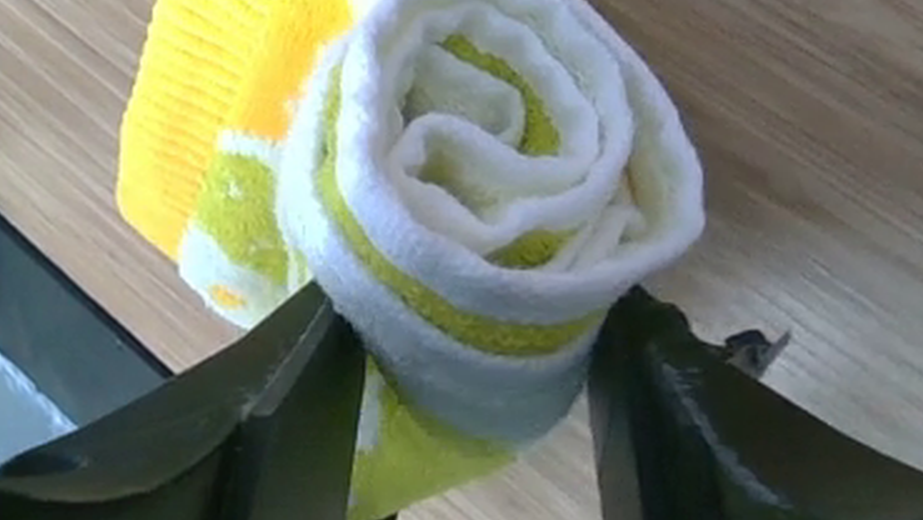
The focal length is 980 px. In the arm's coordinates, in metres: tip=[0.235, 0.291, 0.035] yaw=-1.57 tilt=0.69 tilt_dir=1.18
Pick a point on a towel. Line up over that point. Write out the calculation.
Towel: pixel (378, 108)
Where the gripper would land: (558, 208)
Error right in the image ≈ 0.000 m
Error up in the image ≈ 0.040 m
Image right, in the arm's axes = (cos(yaw), sin(yaw)) = (cos(-1.57), sin(-1.57)) = (0.001, -1.000)
Image up, in the arm's axes = (-sin(yaw), cos(yaw)) = (1.000, 0.001)
Move = error right × image right + error up × image up = 0.000 × (0.001, -1.000) + 0.040 × (1.000, 0.001) = (0.040, 0.000) m
Target = tip + move = (0.235, 0.291) + (0.040, 0.000) = (0.275, 0.291) m
Distance to move = √(0.040² + 0.000²) = 0.040 m
Lined up to begin with (within 0.02 m)? 0.040 ≥ 0.02, so no
